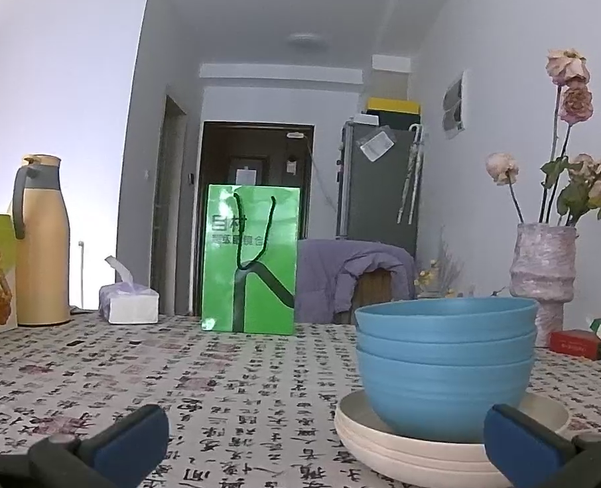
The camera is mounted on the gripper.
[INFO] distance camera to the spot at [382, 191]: 371.4 cm.
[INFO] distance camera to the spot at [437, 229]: 314.2 cm.
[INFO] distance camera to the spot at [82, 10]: 318.2 cm.
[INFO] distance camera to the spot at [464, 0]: 265.7 cm.
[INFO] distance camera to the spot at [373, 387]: 37.2 cm.
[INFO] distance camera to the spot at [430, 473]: 31.4 cm.
